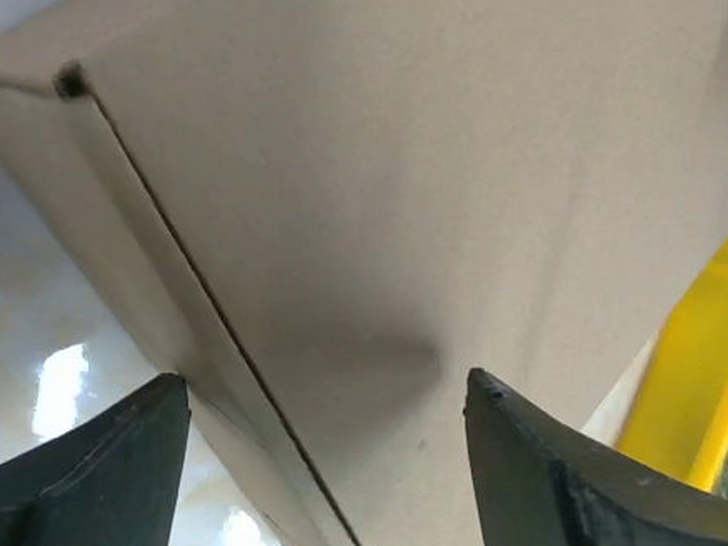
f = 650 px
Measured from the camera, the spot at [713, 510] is 7cm away.
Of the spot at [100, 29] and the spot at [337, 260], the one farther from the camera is the spot at [337, 260].
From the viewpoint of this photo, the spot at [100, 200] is 10cm away.
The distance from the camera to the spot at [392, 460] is 15cm.
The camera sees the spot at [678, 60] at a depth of 20cm.
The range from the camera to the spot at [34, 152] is 11cm.
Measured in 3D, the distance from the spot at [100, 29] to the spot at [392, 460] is 10cm.
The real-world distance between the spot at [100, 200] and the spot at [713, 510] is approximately 9cm.
